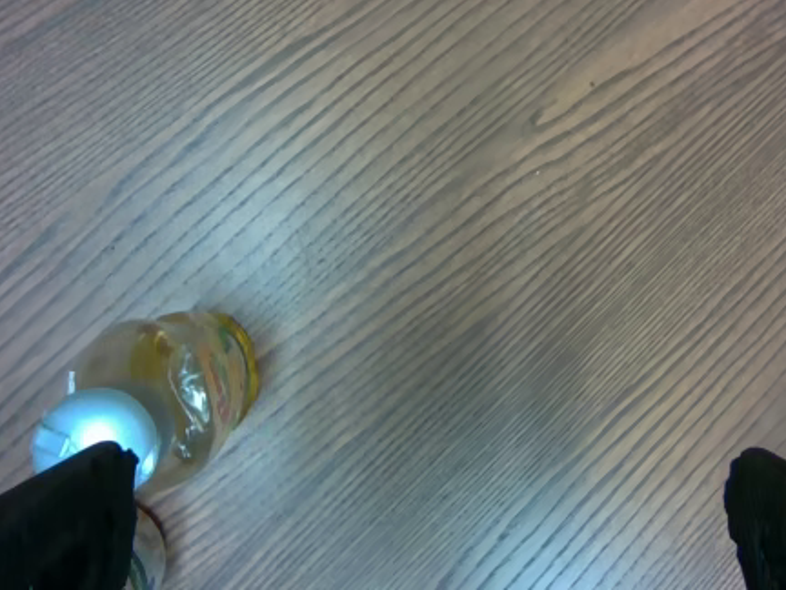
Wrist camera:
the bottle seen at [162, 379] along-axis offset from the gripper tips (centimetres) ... 8.3
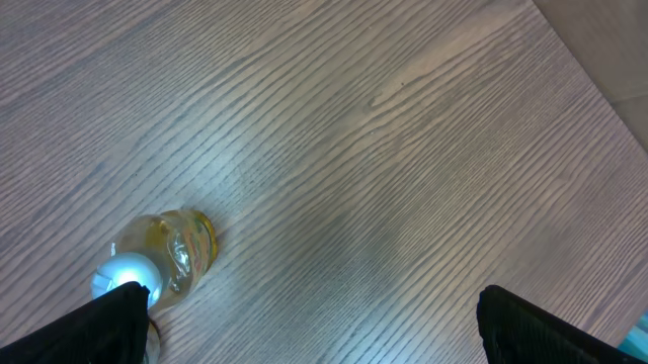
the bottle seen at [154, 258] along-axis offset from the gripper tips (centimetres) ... 6.9
